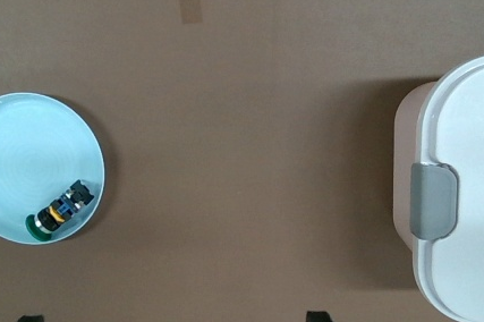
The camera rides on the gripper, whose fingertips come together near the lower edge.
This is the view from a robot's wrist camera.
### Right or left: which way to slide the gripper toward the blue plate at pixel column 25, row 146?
Left

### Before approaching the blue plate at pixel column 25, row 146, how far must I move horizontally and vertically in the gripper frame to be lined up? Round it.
21 centimeters left, 4 centimeters up

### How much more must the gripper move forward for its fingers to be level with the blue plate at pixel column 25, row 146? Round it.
Roughly 38 centimeters

